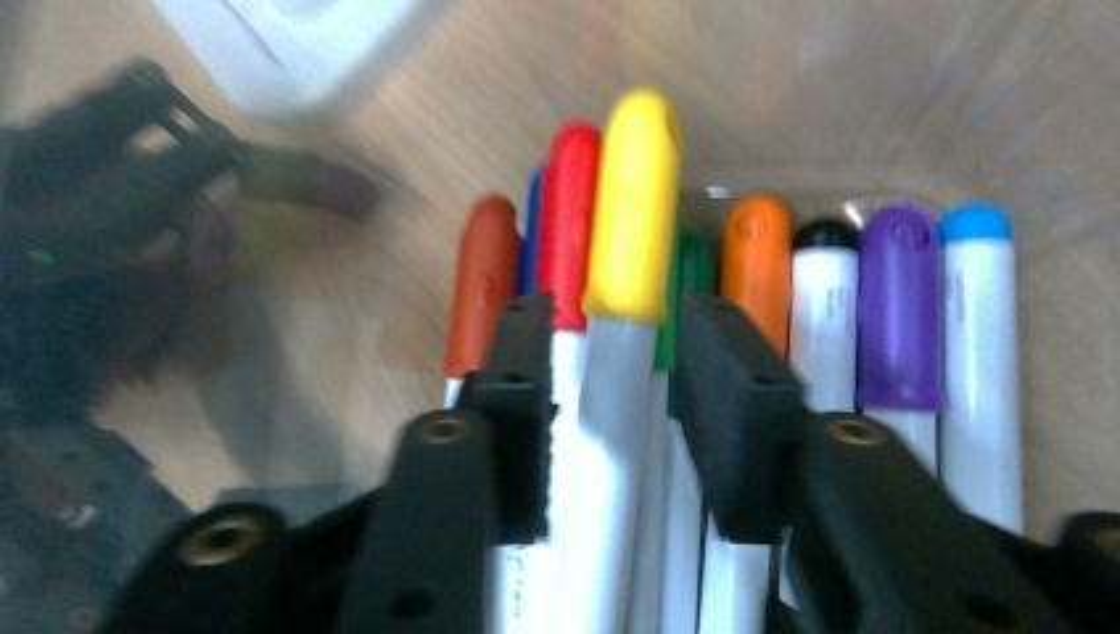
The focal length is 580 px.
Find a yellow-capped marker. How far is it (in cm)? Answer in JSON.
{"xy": [635, 210], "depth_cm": 11.4}
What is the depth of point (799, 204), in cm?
15.5
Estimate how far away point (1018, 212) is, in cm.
13.9
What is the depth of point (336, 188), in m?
0.205
